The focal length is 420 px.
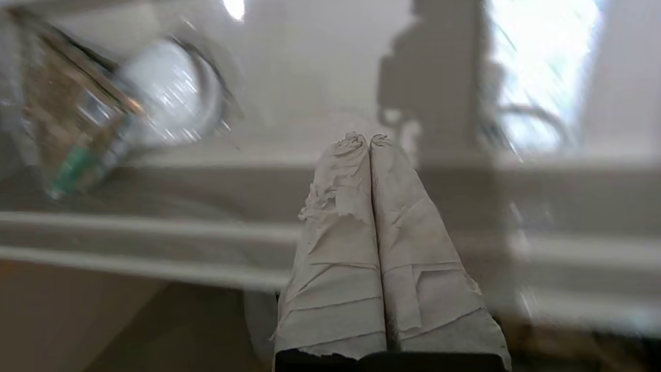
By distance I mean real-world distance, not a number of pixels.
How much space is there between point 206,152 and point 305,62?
226mm

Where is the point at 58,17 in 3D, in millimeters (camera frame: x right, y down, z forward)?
(-409, -254, 617)

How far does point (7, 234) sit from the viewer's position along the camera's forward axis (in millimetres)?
605

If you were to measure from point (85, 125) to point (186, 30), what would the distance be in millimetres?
200

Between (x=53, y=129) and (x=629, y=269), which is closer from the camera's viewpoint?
(x=629, y=269)

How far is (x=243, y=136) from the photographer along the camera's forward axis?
1.989 ft

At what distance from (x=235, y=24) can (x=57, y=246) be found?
1.236 ft

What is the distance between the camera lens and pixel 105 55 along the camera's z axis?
0.623 metres

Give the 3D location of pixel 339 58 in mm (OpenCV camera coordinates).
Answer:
(10, -154, 502)

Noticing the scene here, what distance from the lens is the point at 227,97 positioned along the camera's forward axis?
578 mm

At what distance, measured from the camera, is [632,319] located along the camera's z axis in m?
0.310

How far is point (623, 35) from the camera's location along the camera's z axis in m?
0.395

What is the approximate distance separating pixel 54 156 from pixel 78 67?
14.3cm

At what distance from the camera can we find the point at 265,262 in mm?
443

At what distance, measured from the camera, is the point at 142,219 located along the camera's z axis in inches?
22.19

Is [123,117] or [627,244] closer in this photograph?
[627,244]

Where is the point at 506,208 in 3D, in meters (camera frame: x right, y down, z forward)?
(0.186, 0.024, 0.443)

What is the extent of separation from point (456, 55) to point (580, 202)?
200 millimetres

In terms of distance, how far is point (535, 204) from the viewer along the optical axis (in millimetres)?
439

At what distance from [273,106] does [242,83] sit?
0.052m

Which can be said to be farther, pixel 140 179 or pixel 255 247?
pixel 140 179
